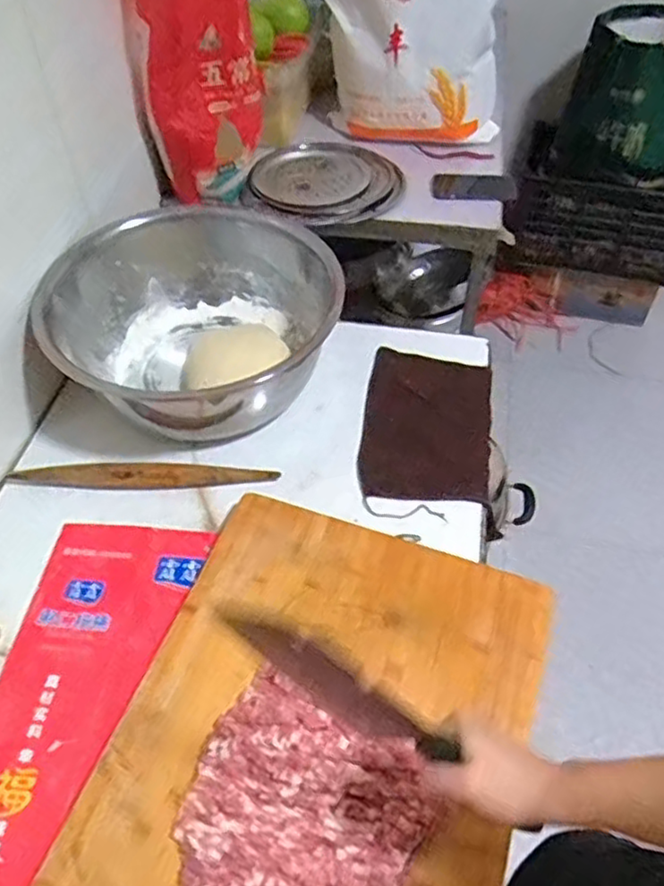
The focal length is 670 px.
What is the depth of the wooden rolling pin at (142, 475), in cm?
84.5
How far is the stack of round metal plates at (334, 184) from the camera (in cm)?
126.6
